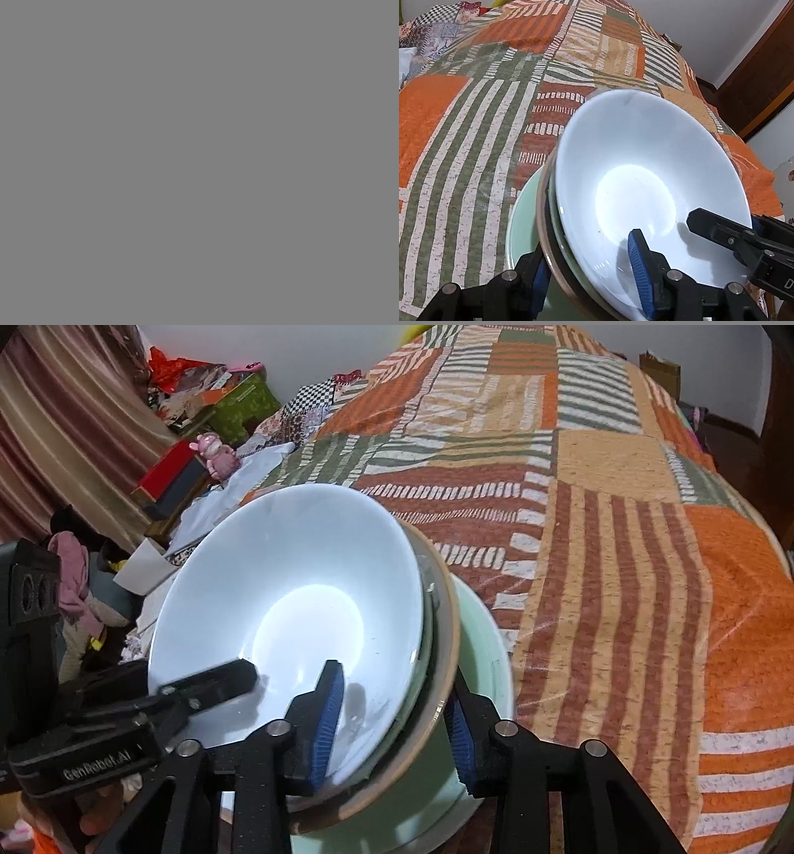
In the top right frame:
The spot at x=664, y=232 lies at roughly 13.9 cm from the camera.
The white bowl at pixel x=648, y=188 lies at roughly 15.1 cm from the camera.
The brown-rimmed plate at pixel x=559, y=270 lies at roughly 7.5 cm from the camera.
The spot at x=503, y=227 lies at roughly 14.6 cm from the camera.
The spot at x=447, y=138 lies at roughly 17.7 cm from the camera.
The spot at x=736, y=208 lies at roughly 13.2 cm from the camera.
